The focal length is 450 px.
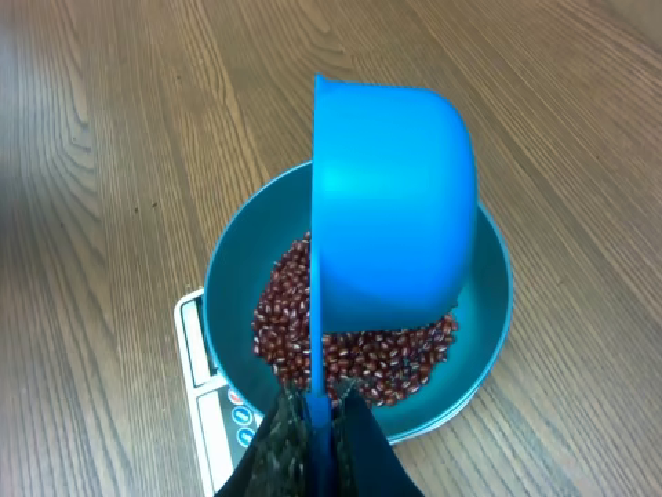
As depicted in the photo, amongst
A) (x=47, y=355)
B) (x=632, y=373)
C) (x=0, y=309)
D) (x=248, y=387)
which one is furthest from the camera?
(x=0, y=309)

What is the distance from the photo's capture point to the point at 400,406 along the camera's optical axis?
0.862 ft

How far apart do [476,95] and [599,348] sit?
0.24 metres

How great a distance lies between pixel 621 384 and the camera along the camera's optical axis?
11.39 inches

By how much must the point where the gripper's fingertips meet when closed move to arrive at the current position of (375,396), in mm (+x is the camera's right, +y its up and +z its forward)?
(27, -54, 171)

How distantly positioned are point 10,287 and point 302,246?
0.963 feet

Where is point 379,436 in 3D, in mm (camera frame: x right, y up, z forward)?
(8, -29, 69)

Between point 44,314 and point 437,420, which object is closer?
point 437,420

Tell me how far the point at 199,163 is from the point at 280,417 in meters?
0.40

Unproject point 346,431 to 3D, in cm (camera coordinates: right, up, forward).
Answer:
(0.3, -2.9, 7.1)

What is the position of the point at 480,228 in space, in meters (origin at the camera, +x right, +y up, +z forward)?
(0.084, 0.011, 0.252)

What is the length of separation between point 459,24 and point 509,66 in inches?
3.10

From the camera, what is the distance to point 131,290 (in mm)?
384

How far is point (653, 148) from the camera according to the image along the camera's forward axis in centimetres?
36.0

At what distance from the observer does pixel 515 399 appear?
29.6 centimetres

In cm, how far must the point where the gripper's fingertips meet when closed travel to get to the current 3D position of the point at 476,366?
15.3

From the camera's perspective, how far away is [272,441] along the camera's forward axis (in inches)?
2.65

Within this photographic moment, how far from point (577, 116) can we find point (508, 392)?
0.25 m

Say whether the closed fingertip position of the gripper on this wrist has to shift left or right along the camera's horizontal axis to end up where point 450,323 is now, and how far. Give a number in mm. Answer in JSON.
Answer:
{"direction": "right", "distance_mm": 74}

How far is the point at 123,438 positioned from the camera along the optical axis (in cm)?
32.9

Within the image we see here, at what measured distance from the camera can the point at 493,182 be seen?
14.60 inches

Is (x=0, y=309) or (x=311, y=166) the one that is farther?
(x=0, y=309)

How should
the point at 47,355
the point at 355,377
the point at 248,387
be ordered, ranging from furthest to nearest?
the point at 47,355 → the point at 355,377 → the point at 248,387

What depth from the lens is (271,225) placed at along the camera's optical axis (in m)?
0.30

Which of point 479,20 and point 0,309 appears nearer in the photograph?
point 0,309

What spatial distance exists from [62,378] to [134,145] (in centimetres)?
23.5

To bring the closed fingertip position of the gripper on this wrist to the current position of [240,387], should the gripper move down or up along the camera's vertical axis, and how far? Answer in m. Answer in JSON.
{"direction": "down", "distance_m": 0.037}
